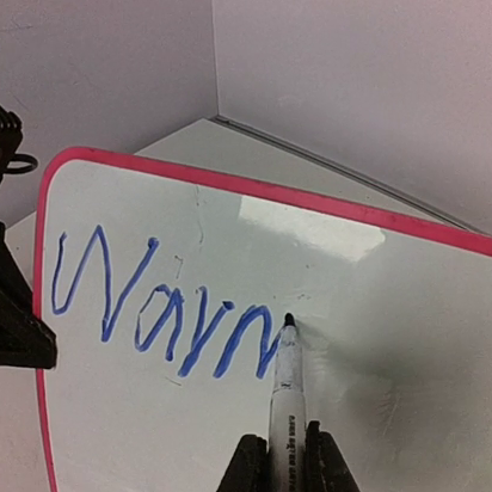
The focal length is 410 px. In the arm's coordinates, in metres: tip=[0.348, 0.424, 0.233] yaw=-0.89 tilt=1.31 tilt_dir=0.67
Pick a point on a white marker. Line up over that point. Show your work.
White marker: pixel (289, 388)
Spot straight below the gripper: (292, 449)
Offset right in the image ≈ -0.001 m
Offset up in the image ≈ 0.018 m
Image right, in the arm's axes = (cos(yaw), sin(yaw)) = (cos(-0.89), sin(-0.89)) = (0.629, -0.777)
Image up, in the arm's axes = (-sin(yaw), cos(yaw)) = (0.777, 0.629)
Move = offset right × image right + offset up × image up = -0.001 × (0.629, -0.777) + 0.018 × (0.777, 0.629) = (0.013, 0.012) m
New position = tip + move = (0.348, 0.424) + (0.013, 0.012) = (0.361, 0.436) m
Length of the move = √(0.013² + 0.012²) = 0.018 m
Lined up already (within 0.02 m)? 0.018 < 0.02, so yes
